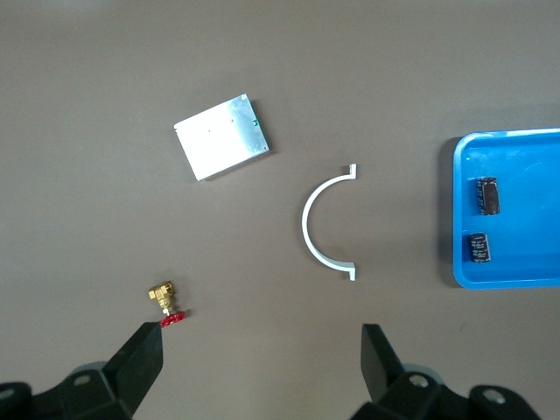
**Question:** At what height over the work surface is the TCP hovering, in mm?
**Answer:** 440

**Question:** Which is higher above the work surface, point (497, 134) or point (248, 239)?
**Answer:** point (497, 134)

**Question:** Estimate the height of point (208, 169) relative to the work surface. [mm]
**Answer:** 37

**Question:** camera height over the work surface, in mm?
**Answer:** 596

